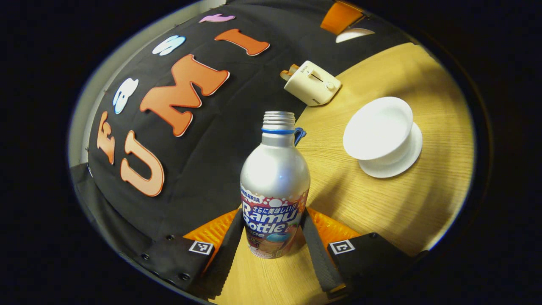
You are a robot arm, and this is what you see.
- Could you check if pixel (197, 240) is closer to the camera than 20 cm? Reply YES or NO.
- YES.
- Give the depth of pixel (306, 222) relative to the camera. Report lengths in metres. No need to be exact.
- Approximately 0.11 m.
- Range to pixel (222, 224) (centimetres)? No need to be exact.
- Approximately 10 cm.
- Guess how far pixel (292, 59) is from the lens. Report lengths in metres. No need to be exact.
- Approximately 0.43 m.
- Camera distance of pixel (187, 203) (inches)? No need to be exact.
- Approximately 19 in.
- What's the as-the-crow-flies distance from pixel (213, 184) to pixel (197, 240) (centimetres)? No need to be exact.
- Approximately 47 cm.
